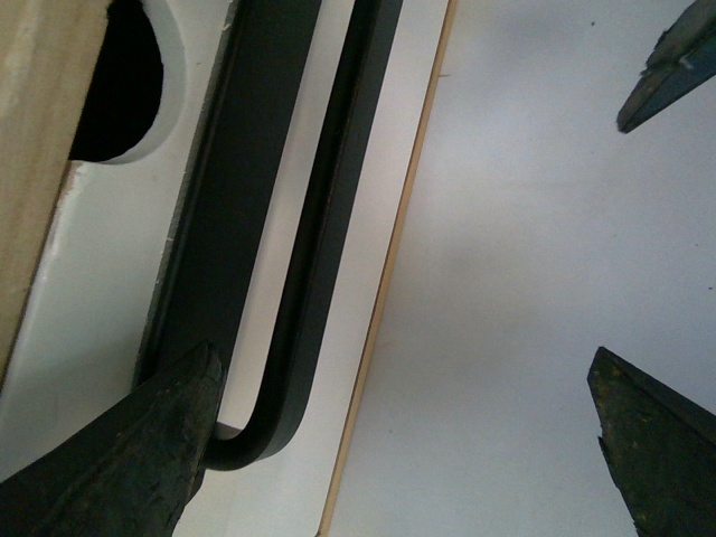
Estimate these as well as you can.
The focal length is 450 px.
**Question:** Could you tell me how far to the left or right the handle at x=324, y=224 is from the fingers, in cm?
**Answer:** Left by 1.6 centimetres.

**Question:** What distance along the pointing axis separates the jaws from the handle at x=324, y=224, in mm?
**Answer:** 10 millimetres.

